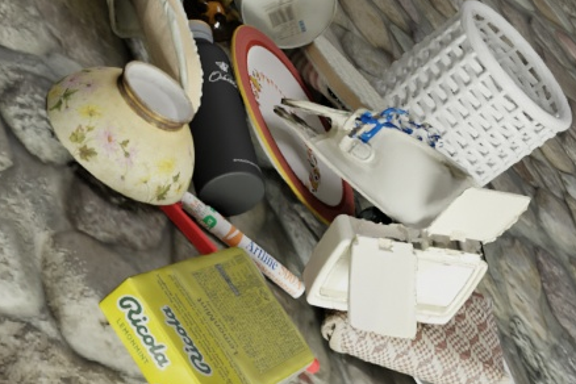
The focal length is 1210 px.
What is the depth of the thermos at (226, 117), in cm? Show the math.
Edge pixels: (211, 29), (220, 213)
Physical span across the view ≈ 17.3 cm
Apparent span = √((220 - 211)² + (213 - 29)²) = 184 px
Distance from the camera = focal length × physical span / apparent span = 1210 × 17.3 / 184 = 113.8 cm
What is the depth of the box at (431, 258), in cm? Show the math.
Edge pixels: (310, 254), (526, 208)
Physical span across the view ≈ 18.4 cm
Apparent span = √((526 - 310)² + (254 - 208)²) = 221 px
Distance from the camera = focal length × physical span / apparent span = 1210 × 18.4 / 221 = 100.7 cm
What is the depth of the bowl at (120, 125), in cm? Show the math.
Edge pixels: (46, 111), (195, 111)
Physical span across the view ≈ 12.5 cm
Apparent span = 195 - 46 = 149 px
Distance from the camera = focal length × physical span / apparent span = 1210 × 12.5 / 149 = 101.5 cm
